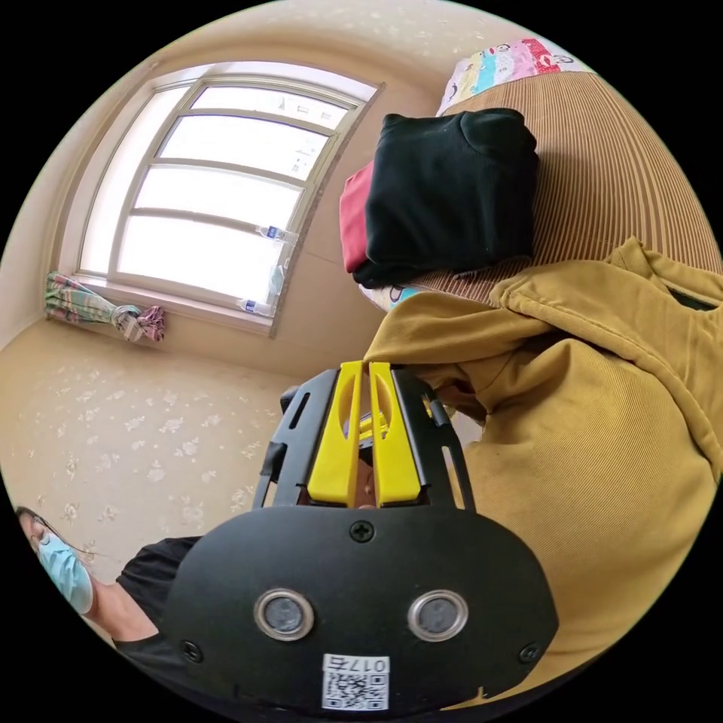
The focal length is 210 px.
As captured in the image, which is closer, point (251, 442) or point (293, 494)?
point (293, 494)

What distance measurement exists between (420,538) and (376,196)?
1.174ft

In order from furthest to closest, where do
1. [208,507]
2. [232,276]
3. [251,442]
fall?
[232,276], [251,442], [208,507]

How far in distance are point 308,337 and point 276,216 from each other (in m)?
0.755

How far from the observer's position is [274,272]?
1.092 meters

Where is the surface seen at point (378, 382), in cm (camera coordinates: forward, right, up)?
(10.5, 0.8, -0.7)

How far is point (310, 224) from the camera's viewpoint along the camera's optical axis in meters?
0.931

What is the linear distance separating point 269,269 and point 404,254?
1.113m

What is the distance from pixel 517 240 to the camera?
0.173 metres

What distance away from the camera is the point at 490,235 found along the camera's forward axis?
0.171 metres

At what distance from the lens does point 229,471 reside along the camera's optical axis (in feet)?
1.965

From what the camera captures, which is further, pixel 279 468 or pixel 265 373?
pixel 265 373

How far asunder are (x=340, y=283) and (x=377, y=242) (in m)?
0.923

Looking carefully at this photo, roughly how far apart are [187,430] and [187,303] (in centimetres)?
73.5

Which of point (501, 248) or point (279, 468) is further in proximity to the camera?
point (501, 248)

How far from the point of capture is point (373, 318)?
4.288ft

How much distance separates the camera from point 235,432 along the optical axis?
2.495ft

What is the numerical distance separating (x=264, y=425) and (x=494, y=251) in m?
0.978

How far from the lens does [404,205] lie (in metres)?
0.228

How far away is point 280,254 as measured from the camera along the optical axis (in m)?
1.042

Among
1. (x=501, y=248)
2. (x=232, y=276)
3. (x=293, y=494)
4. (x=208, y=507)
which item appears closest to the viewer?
(x=293, y=494)

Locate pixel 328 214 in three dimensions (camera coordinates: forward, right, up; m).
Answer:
(0.927, -0.174, 0.804)

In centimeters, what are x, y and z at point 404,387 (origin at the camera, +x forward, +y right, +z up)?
(9.8, 2.0, -0.9)
